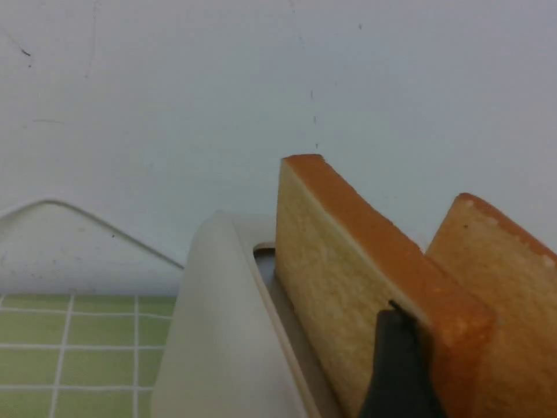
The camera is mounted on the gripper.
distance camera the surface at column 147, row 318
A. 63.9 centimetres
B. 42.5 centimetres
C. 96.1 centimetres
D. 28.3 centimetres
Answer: B
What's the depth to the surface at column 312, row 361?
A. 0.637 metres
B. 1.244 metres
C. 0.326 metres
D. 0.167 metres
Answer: D
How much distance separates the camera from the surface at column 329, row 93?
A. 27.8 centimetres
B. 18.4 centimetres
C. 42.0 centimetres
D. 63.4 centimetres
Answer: C
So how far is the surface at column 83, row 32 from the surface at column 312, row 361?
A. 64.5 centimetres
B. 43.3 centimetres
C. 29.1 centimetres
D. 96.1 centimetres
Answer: C
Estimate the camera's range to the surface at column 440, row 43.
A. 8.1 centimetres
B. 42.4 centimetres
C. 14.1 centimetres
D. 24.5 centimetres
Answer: B
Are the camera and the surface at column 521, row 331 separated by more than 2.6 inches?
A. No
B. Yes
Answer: B
